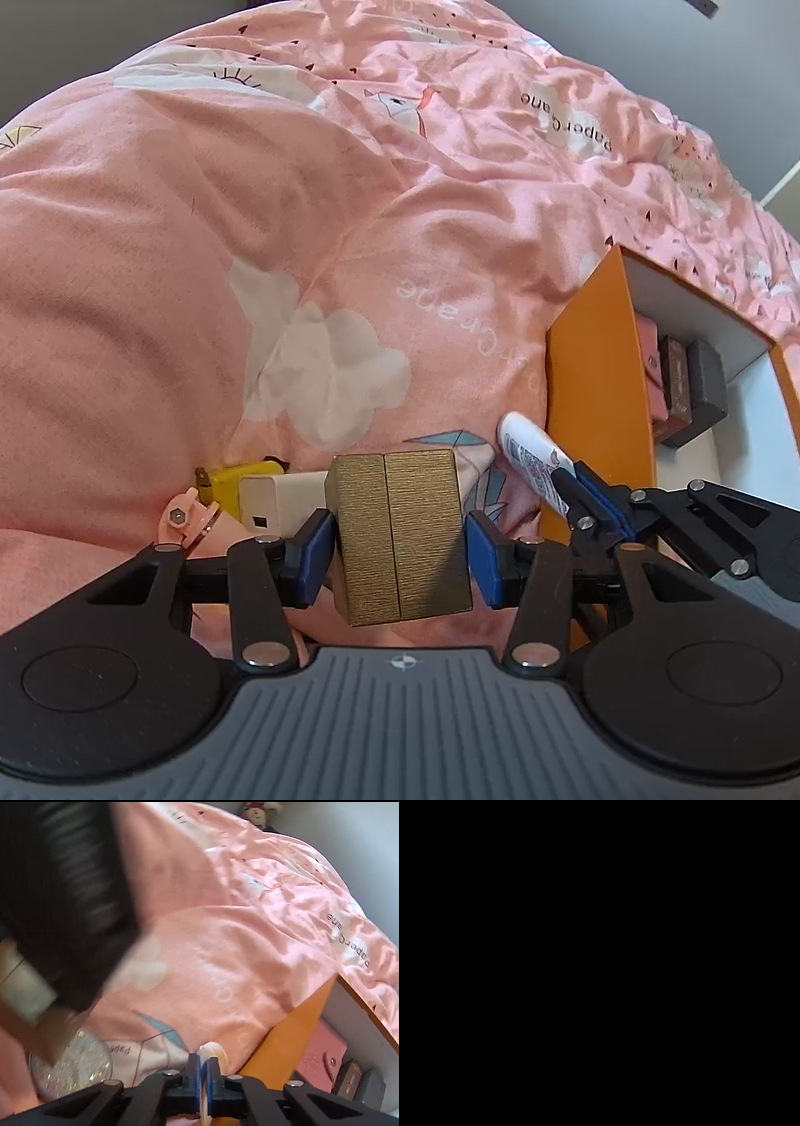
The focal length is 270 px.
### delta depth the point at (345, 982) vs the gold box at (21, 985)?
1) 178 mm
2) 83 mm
1

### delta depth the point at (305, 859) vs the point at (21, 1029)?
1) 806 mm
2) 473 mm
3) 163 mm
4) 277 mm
1

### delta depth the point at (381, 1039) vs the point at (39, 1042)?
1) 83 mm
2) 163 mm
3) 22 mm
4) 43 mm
2

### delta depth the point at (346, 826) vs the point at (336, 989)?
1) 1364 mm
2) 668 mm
1

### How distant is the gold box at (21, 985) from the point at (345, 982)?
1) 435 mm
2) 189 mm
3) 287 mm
3

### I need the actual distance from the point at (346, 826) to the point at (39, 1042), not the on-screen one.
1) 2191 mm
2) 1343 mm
1

